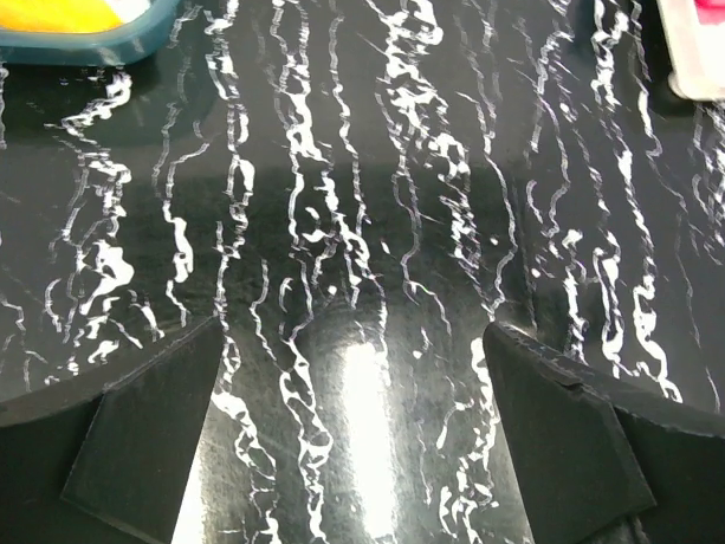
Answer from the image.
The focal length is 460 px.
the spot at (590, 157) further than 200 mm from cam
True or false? true
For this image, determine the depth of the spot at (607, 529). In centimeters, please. about 7.7 cm
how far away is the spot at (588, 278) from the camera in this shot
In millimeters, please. about 434 mm
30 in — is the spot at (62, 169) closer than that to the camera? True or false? true
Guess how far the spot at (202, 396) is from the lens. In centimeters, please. about 13.3 cm
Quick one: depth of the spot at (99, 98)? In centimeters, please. about 37.5 cm
